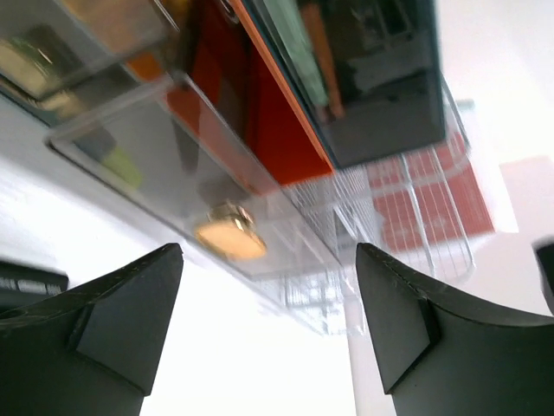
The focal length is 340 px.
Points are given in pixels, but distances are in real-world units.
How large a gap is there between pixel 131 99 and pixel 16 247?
0.341 feet

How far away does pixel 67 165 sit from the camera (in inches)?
8.90

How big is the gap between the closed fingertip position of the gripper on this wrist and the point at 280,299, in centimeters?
35.2

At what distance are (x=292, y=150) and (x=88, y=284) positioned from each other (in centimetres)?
20.2

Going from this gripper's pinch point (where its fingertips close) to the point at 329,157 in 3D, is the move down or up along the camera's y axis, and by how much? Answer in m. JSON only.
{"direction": "up", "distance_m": 0.056}

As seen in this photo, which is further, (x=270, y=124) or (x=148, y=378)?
(x=270, y=124)

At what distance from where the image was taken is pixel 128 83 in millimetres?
185

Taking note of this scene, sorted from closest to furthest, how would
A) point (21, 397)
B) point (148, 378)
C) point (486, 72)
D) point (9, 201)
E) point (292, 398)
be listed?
point (21, 397) < point (148, 378) < point (9, 201) < point (292, 398) < point (486, 72)

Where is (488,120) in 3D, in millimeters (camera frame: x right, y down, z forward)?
(394, -175, 631)

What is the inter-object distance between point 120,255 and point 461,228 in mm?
405

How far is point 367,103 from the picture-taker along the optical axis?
8.02 inches

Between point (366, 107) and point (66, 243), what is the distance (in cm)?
20.6

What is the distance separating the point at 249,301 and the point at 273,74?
0.939 ft

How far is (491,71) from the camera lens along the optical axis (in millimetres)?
539

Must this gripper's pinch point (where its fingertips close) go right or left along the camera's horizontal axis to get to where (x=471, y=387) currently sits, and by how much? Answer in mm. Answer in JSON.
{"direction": "right", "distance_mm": 42}

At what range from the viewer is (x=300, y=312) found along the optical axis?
53.4 centimetres

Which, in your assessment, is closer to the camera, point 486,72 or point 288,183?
point 288,183

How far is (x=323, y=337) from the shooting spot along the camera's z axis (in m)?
0.610

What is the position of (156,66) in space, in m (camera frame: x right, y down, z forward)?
(-0.069, -0.082, 0.189)

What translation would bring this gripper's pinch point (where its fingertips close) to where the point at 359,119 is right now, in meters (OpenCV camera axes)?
(0.057, -0.075, 0.064)

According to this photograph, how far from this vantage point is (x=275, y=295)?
18.61 inches

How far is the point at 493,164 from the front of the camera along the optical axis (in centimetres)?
46.1

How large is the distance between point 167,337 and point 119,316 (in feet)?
0.652

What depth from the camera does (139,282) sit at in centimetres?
10.5

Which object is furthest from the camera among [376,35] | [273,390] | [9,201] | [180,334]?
[273,390]

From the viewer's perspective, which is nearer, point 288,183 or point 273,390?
point 288,183

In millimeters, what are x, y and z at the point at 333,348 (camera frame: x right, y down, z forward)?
(104, 260, 647)
